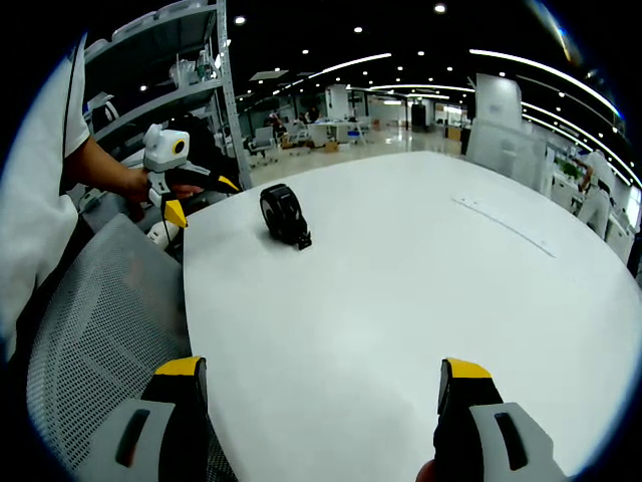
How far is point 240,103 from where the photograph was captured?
14.331 feet

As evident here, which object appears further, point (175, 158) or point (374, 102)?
point (374, 102)

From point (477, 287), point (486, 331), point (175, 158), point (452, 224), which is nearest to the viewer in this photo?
point (486, 331)

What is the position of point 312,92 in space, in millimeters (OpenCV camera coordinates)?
(-335, -4581, 4750)

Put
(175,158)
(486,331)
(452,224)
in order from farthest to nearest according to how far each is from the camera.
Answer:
(452,224) > (175,158) > (486,331)

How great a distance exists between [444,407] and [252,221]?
1.375ft

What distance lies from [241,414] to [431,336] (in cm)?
19.1

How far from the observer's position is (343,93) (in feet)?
15.046

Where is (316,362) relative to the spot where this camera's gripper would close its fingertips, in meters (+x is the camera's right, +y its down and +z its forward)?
(-0.011, 0.035, 0.050)

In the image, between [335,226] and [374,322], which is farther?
[335,226]

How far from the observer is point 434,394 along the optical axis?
0.440 feet

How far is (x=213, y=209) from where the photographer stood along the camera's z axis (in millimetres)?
507

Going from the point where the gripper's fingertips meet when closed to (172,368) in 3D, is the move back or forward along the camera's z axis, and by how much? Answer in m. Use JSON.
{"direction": "back", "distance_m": 0.048}

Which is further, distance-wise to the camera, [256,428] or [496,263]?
[496,263]

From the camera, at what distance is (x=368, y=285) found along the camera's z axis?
0.798 feet

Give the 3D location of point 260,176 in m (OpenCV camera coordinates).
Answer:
(-1.061, -1.300, 3.251)

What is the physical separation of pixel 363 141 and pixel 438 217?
4.817m

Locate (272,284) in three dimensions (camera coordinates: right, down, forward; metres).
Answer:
(-0.065, 0.038, 0.261)

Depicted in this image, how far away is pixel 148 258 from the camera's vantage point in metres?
0.251

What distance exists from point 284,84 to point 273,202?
635.1 centimetres

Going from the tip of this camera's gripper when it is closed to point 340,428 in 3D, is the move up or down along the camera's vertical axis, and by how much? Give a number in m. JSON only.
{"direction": "down", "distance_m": 0.073}

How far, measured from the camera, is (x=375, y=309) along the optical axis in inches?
8.50

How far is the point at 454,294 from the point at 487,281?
2.44 inches

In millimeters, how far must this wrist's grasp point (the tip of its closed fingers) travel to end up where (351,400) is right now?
63

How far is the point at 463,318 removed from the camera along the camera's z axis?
0.613 ft

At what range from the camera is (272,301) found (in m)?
0.238

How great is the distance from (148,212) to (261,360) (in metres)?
1.247
